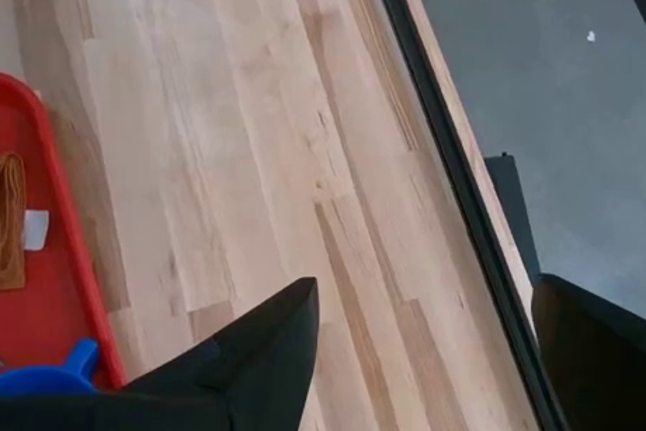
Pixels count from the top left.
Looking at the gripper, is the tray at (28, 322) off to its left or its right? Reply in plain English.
Measured against the claw, the tray at (28, 322) lies left.

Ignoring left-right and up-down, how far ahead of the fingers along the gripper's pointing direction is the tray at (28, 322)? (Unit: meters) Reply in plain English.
For the fingertips to be even with the tray at (28, 322), the arm must advance 0.229 meters.

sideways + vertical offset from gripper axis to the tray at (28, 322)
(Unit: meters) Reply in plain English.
The alignment correction needed for the tray at (28, 322) in the end effector's frame is 0.307 meters left and 0.161 meters down.

